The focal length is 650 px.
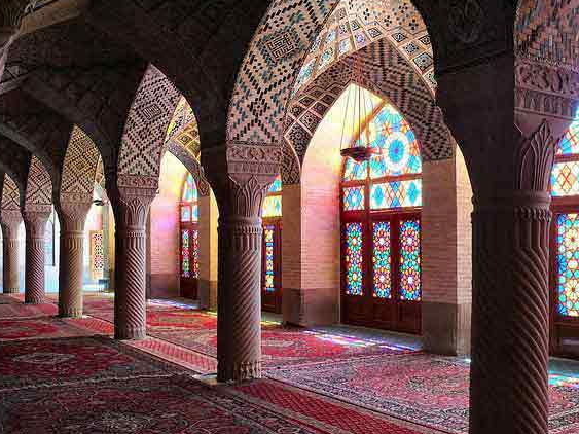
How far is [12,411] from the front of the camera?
5444 millimetres

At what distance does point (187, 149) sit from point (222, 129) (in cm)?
812

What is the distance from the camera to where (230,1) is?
249 inches

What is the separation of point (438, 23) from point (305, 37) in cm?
265

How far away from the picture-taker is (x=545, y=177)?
368 cm

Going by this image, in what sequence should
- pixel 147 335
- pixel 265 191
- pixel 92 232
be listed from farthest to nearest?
pixel 92 232
pixel 147 335
pixel 265 191

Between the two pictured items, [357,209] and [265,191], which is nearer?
[265,191]

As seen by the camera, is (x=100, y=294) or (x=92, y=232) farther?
(x=92, y=232)

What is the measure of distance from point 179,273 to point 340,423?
1315cm

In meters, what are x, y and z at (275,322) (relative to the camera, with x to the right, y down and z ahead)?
(-0.27, 1.97, 12.22)

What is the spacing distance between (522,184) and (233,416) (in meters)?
3.04

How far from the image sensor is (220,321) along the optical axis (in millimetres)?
6688

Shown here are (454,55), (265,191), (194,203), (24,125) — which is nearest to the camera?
(454,55)

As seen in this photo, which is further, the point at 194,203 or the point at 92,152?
the point at 194,203

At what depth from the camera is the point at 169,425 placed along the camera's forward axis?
16.7 ft

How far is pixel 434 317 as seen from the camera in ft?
29.0

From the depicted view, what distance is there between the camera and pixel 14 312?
1377 cm

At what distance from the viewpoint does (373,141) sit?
1124 centimetres

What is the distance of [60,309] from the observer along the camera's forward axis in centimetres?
1279

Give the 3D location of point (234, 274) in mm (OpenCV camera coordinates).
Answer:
(-549, 575, 6569)

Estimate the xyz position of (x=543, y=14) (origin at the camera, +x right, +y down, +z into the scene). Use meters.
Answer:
(1.41, -1.12, 3.64)

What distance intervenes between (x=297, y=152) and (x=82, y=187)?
4.40 metres

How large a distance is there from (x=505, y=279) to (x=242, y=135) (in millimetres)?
3639
